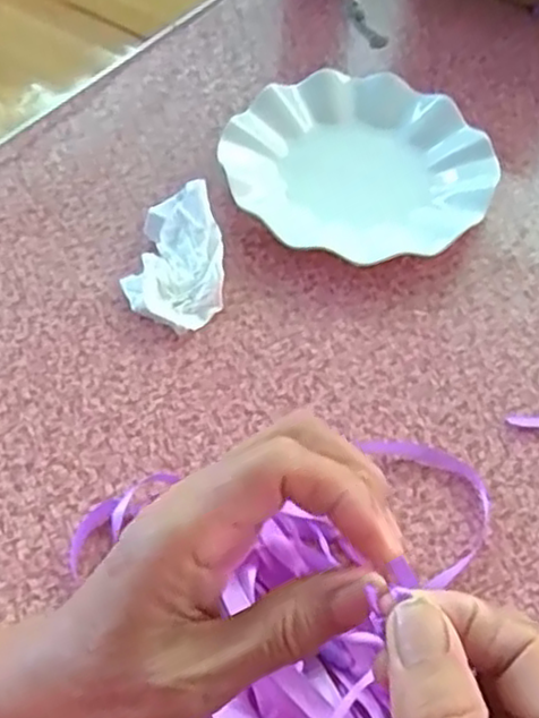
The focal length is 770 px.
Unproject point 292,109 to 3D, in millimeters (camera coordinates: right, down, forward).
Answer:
(17, -184, 557)

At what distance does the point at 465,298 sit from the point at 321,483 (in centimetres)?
29.0

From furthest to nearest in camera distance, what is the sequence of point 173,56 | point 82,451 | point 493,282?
1. point 173,56
2. point 493,282
3. point 82,451

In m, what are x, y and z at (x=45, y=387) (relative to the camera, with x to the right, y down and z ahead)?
(-0.126, 0.016, 0.445)

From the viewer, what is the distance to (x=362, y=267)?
0.490m

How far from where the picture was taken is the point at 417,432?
43.2 cm

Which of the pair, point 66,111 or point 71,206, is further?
point 66,111

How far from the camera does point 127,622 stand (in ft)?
0.762

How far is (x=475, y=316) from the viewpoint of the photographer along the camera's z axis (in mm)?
478

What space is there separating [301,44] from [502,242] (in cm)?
25.5

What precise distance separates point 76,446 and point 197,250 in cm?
14.3

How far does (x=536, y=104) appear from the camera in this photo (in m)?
0.591

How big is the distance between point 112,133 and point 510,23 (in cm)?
36.1

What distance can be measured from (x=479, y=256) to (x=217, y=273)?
17.6 centimetres

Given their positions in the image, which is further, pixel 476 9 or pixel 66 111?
pixel 476 9

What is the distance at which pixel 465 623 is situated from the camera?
0.722 ft

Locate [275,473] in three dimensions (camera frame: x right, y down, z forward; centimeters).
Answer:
(0.2, 3.4, 23.2)

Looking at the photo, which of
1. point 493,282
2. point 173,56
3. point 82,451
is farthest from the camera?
point 173,56

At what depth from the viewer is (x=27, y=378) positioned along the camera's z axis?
1.477 feet

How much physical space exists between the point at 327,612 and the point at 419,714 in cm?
4.3

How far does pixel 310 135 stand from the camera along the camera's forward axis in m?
0.555

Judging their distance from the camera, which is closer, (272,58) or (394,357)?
(394,357)

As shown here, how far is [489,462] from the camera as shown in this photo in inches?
16.57
